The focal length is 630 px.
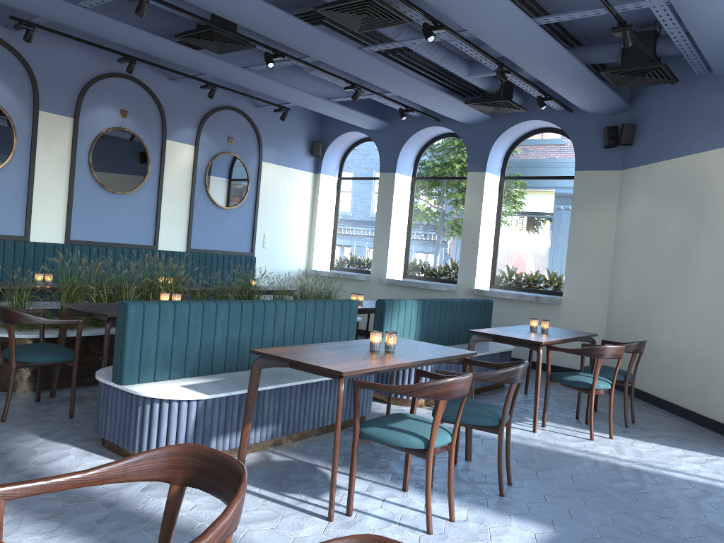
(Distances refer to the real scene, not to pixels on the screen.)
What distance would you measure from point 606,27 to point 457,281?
14.4 ft

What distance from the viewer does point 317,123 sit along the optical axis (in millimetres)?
10999

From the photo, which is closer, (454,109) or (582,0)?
(582,0)

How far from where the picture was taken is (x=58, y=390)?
17.1 ft

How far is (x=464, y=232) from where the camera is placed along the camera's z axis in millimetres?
9212

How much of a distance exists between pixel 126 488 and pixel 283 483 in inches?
33.4

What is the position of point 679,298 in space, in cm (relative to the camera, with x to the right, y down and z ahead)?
(330, 28, 652)

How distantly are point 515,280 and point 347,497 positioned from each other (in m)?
6.51

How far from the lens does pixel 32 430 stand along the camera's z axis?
413 cm

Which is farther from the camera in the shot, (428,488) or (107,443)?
(107,443)

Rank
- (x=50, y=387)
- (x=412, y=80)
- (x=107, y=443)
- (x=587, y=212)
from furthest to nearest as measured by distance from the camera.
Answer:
1. (x=587, y=212)
2. (x=412, y=80)
3. (x=50, y=387)
4. (x=107, y=443)

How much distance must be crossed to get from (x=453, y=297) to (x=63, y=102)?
577 centimetres

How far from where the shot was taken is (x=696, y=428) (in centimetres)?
586

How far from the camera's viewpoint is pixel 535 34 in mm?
5560

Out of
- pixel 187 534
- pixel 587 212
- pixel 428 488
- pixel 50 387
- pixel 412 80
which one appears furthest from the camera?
pixel 587 212

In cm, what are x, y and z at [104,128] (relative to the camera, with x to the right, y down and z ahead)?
(-326, -181, 794)

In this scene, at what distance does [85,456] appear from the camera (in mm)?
3762

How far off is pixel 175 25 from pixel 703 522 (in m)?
7.28

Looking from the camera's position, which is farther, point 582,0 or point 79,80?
point 79,80

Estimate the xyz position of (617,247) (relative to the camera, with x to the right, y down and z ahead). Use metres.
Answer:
(3.19, -0.30, 7.82)

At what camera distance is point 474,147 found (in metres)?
9.16

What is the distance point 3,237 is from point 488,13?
5725 millimetres

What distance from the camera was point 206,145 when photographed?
362 inches
